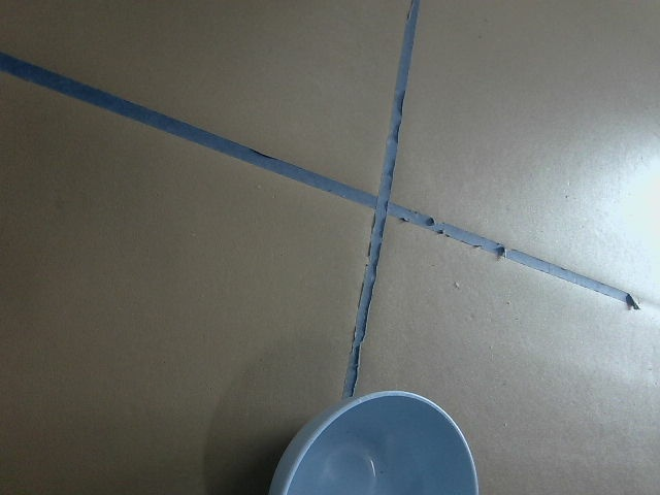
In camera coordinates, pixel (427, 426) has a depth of 28.8cm.
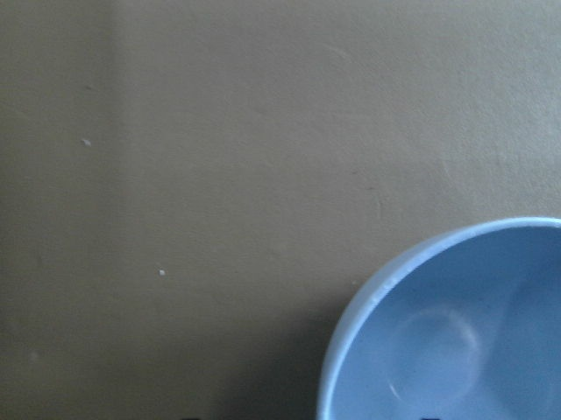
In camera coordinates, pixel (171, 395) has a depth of 17.6cm.
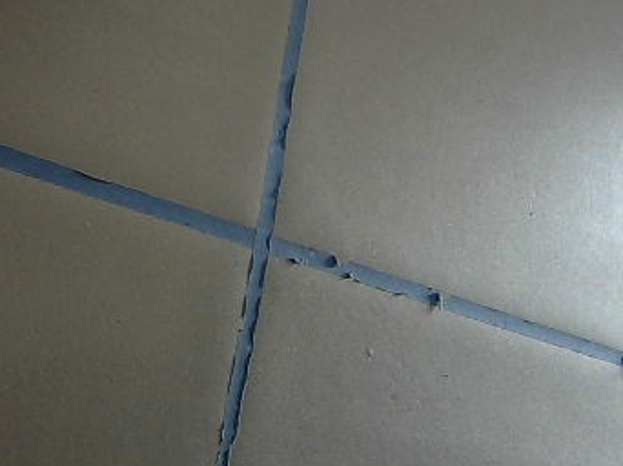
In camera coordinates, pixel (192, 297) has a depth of 40.2cm.
